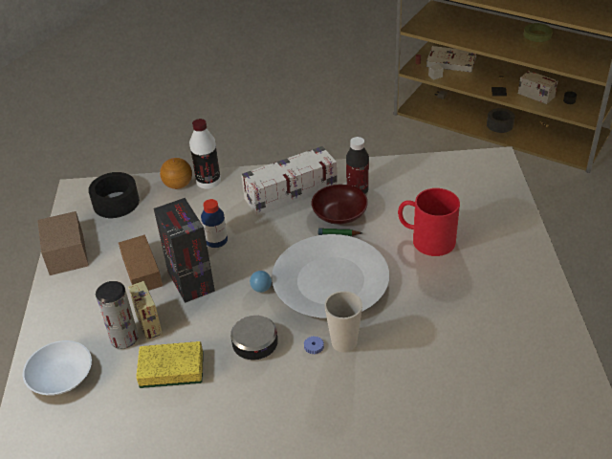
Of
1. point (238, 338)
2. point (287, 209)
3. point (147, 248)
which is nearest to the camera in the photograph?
point (238, 338)

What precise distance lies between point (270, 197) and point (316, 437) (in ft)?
1.93

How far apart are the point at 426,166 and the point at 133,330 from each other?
2.550ft

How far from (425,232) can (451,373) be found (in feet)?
1.02

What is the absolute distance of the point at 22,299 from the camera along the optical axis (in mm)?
2819

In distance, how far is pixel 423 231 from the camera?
1.64 metres

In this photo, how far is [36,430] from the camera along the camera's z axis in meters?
1.40

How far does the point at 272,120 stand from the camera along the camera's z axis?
3.55 meters

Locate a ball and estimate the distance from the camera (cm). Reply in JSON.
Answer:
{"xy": [260, 281], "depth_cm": 158.7}

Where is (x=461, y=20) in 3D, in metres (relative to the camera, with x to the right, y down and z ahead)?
(0.629, -0.846, 3.314)

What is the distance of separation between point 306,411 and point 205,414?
0.17 meters

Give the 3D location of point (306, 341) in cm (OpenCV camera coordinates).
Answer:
(0.1, 20.6, 150.5)

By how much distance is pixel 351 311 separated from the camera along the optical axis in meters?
1.49

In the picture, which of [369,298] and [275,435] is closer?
[275,435]

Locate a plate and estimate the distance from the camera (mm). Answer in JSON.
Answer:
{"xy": [329, 273], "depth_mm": 1641}

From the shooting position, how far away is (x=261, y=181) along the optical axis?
5.776 feet

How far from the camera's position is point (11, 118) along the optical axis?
3657 mm

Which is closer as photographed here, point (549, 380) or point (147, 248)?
point (549, 380)

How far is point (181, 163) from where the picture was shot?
183.4 centimetres
